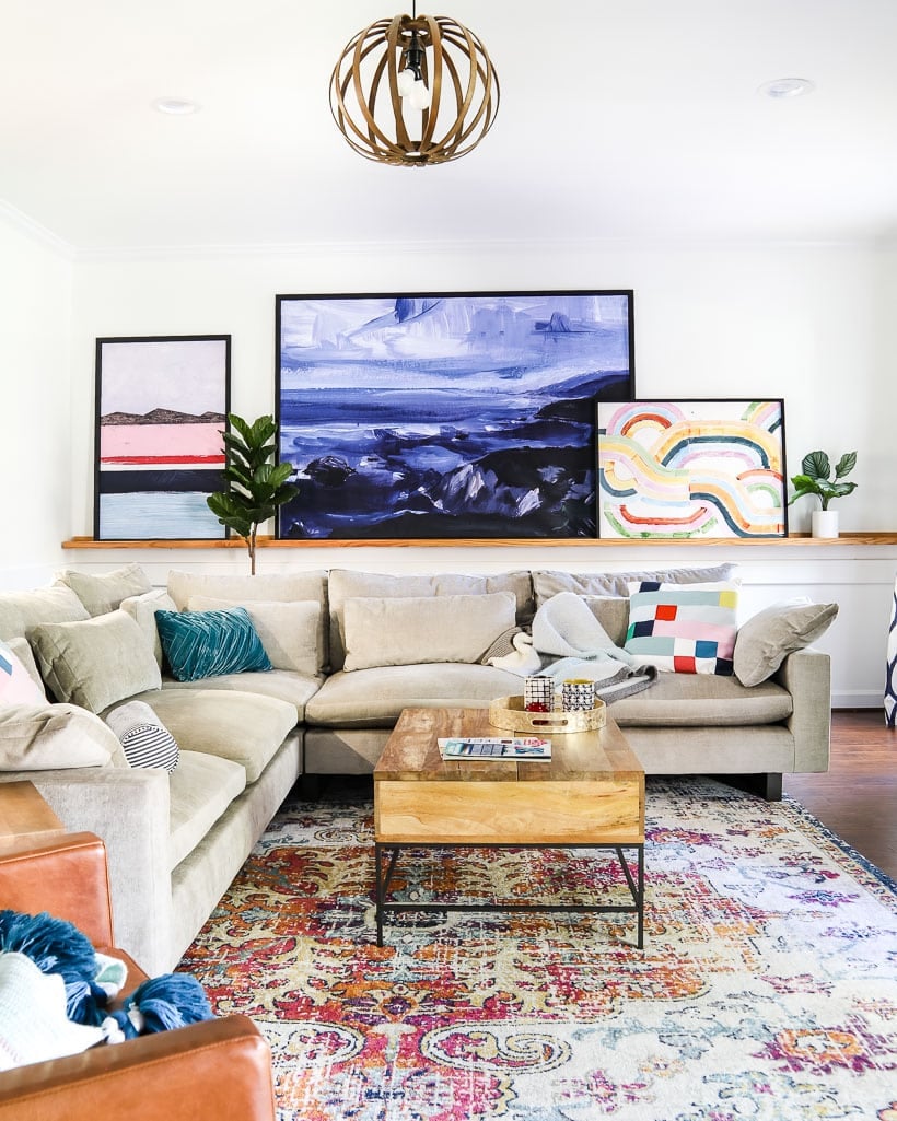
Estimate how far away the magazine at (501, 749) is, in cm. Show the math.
Endpoints: (438, 748), (551, 749)
True size ≈ 30.7 cm
Apparent size = √((551 - 438)² + (749 - 748)²) = 113 px
Focal length ≈ 1010 px
Distance = focal length · true size / apparent size = 1010 · 30.7 / 113 = 274.4 cm
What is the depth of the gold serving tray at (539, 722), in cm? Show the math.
Endpoints: (488, 714), (607, 718)
True size ≈ 36.2 cm
Apparent size = √((607 - 488)² + (718 - 714)²) = 119 px
Distance = focal length · true size / apparent size = 1010 · 36.2 / 119 = 307.2 cm
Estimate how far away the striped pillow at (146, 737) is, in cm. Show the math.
Endpoints: (130, 700), (169, 774)
True size ≈ 21.5 cm
Apparent size = √((169 - 130)² + (774 - 700)²) = 84 px
Distance = focal length · true size / apparent size = 1010 · 21.5 / 84 = 258.5 cm
